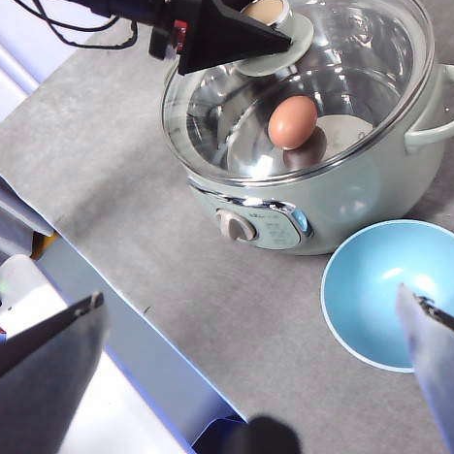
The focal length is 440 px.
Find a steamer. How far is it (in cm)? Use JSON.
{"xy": [345, 182], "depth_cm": 32.2}
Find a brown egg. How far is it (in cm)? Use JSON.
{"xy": [293, 121], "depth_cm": 41.2}
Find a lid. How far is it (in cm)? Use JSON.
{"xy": [365, 56], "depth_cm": 40.1}
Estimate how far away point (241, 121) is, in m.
0.46
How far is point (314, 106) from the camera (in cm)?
42.9
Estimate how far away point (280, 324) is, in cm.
40.9
